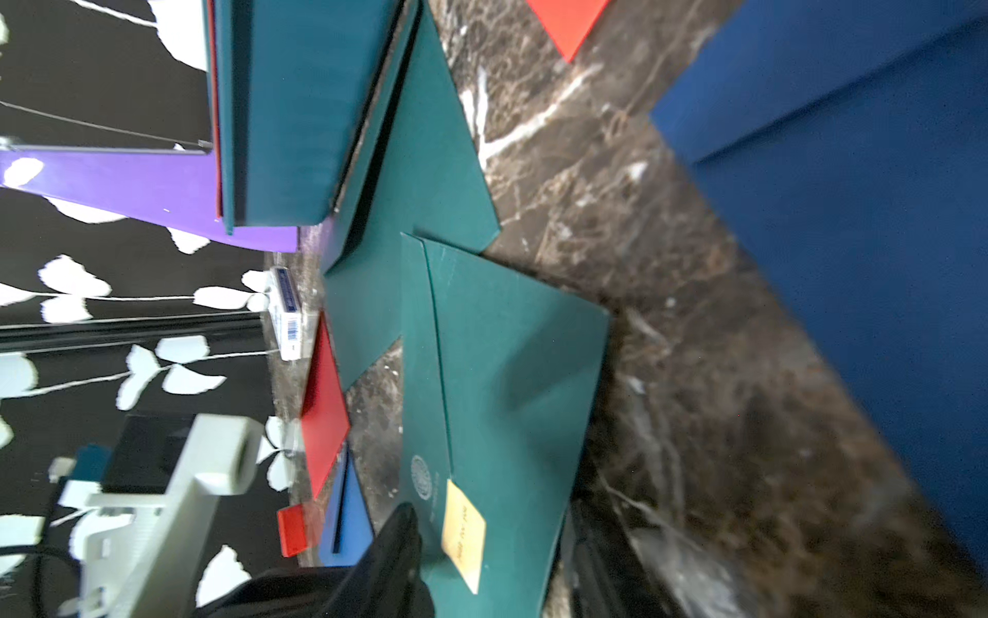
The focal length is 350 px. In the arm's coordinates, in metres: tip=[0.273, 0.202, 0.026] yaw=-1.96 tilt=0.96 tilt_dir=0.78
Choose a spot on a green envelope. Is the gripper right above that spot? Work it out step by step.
Green envelope: at (506, 342)
Where the gripper would land: (538, 490)
Error right in the picture ≈ -0.015 m
Error up in the picture ≈ 0.040 m
Picture right, in the arm's axes = (cos(yaw), sin(yaw)) = (cos(-1.96), sin(-1.96)) = (-0.379, -0.925)
Picture up, in the arm's axes = (-sin(yaw), cos(yaw)) = (0.925, -0.379)
Move = error right × picture right + error up × picture up = -0.015 × (-0.379, -0.925) + 0.040 × (0.925, -0.379) = (0.043, -0.001) m
Target = tip + move = (0.273, 0.202) + (0.043, -0.001) = (0.316, 0.201) m
Distance to move = √(0.043² + (-0.001)²) = 0.043 m
Lined up (within 0.02 m)? 0.043 ≥ 0.02, so no
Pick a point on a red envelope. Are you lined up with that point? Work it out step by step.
Red envelope: at (324, 406)
Where the gripper would land: (538, 490)
Error right in the picture ≈ -0.283 m
Error up in the picture ≈ -0.062 m, after correcting for the viewing angle (in raw pixels, the point is above the landing spot)
Picture right, in the arm's axes = (cos(yaw), sin(yaw)) = (cos(-1.96), sin(-1.96)) = (-0.379, -0.925)
Picture up, in the arm's axes = (-sin(yaw), cos(yaw)) = (0.925, -0.379)
Move = error right × picture right + error up × picture up = -0.283 × (-0.379, -0.925) + (-0.062) × (0.925, -0.379) = (0.050, 0.285) m
Target = tip + move = (0.273, 0.202) + (0.050, 0.285) = (0.323, 0.487) m
Distance to move = √(0.050² + 0.285²) = 0.289 m
Lined up (within 0.02 m)? 0.289 ≥ 0.02, so no
